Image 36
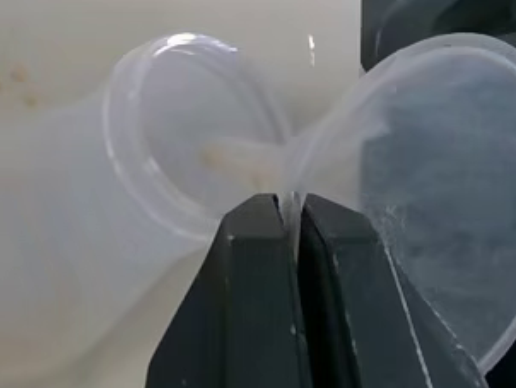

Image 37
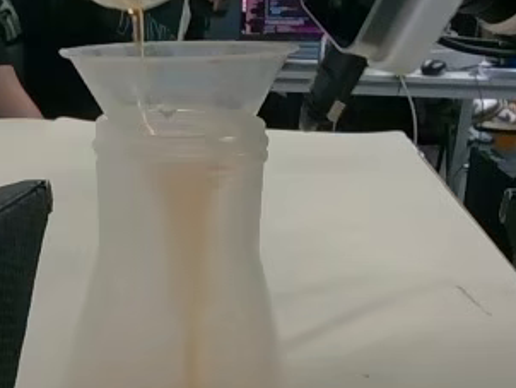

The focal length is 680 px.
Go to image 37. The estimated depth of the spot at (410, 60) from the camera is two hundred twenty-four millimetres.
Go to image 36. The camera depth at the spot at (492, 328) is one hundred thirty-one millimetres.
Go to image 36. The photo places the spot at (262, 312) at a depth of sixty-seven millimetres.
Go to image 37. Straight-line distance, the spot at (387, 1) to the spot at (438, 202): four hundred sixteen millimetres.
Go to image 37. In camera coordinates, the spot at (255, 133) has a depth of one hundred sixty-one millimetres.
